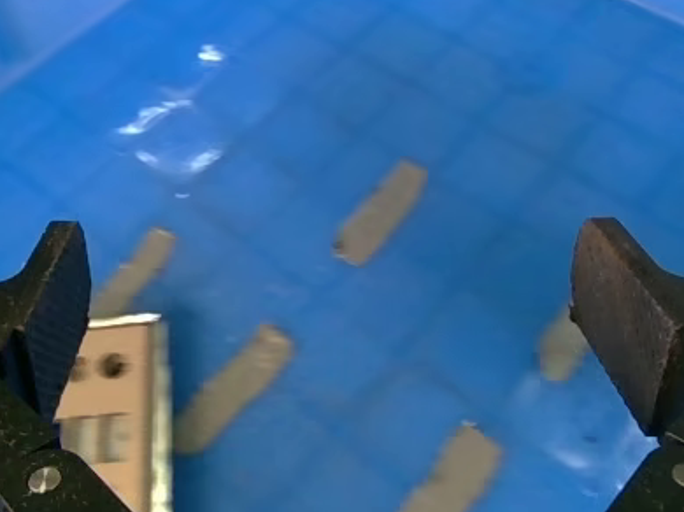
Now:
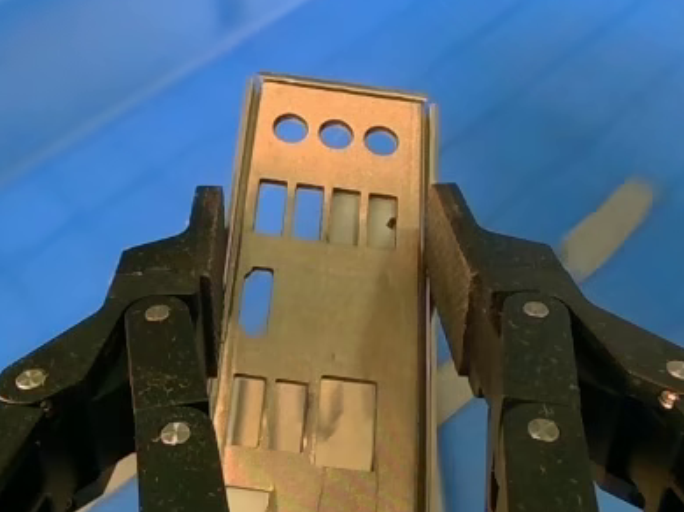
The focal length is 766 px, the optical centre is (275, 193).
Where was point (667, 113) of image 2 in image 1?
[438, 95]
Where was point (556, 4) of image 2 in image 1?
[335, 3]
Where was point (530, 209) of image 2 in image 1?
[307, 204]
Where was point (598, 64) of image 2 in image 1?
[374, 56]
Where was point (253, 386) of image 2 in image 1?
out of view
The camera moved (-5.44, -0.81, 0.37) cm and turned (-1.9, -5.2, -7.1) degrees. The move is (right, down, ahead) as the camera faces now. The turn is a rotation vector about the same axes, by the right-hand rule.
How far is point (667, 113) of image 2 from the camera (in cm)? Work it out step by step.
In image 1: (438, 95)
Lens distortion: small
With the camera's turn undone = (438, 95) rotated by (1.9, 5.2, 7.1) degrees = (526, 92)
Parallax in x = 526 - 667 = -141 px
Pixels from centre = 526 - 275 = 251 px
Depth = (focal length * move right - pixels from centre * move ahead) / parallax = (766 * (-5.44) - 251 * 0.37) / (-141) = (-4167.04 - 92.87) / (-141) = -4259.91 / (-141) = 30.2 cm
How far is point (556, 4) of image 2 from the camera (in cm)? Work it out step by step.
In image 1: (335, 3)
Lens distortion: small
With the camera's turn undone = (335, 3) rotated by (1.9, 5.2, 7.1) degrees = (432, -13)
Parallax in x = 432 - 556 = -124 px
Pixels from centre = 432 - 275 = 157 px
Depth = (focal length * move right - pixels from centre * move ahead) / parallax = (766 * (-5.44) - 157 * 0.37) / (-124) = (-4167.04 - 58.09) / (-124) = -4225.13 / (-124) = 34.1 cm
